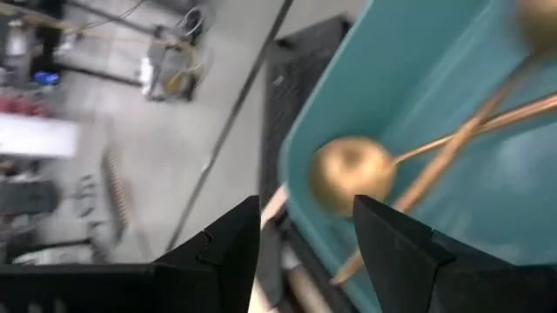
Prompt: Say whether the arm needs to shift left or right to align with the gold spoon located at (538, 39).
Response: right

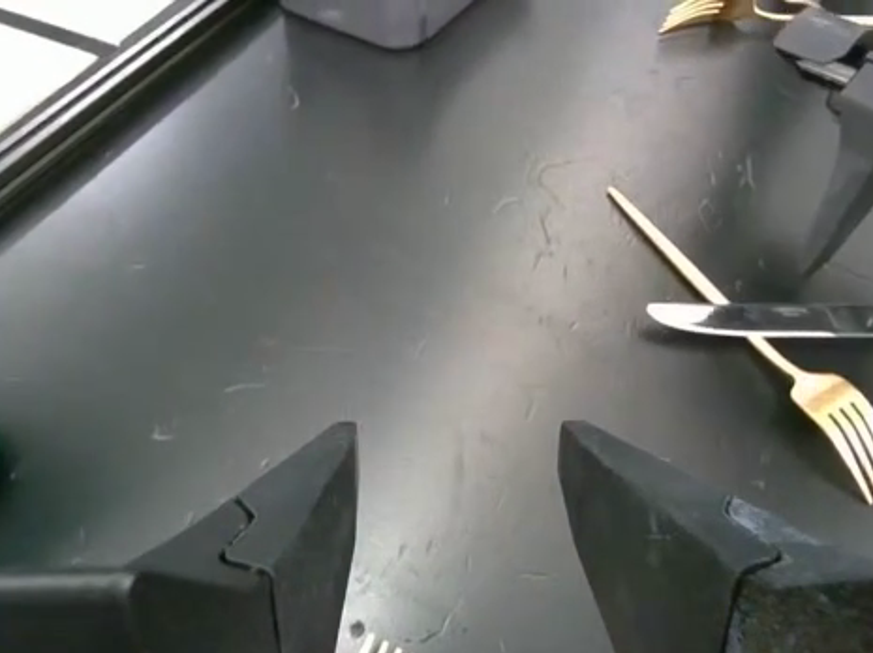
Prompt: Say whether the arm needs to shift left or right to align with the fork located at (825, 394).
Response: right

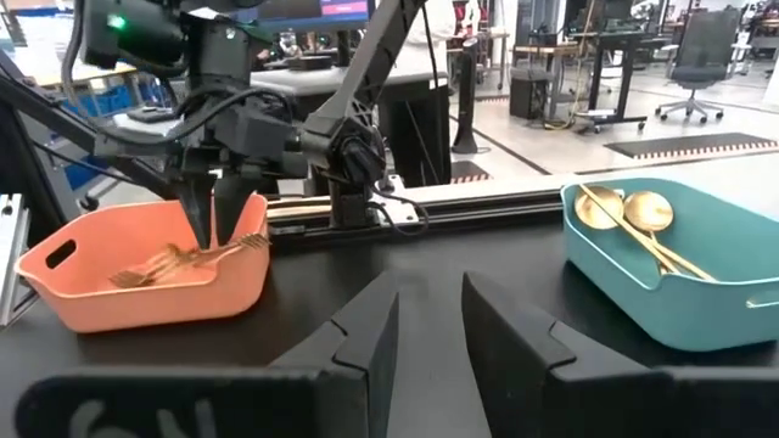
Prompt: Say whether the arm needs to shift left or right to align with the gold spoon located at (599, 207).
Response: right

